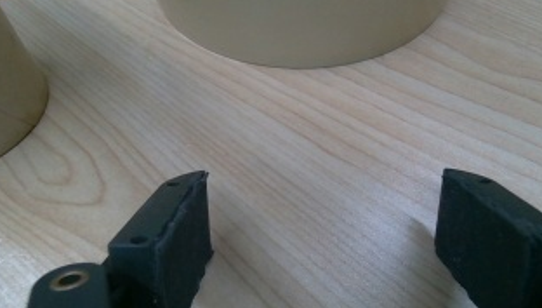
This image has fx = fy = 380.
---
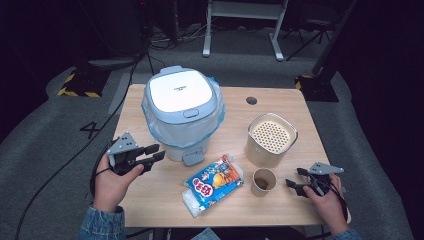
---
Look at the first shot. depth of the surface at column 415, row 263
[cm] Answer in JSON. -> {"estimate_cm": 10.0}
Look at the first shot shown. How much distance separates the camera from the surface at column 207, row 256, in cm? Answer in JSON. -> {"estimate_cm": 9.9}
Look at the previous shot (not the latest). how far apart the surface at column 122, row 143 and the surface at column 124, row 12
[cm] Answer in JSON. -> {"estimate_cm": 6.8}
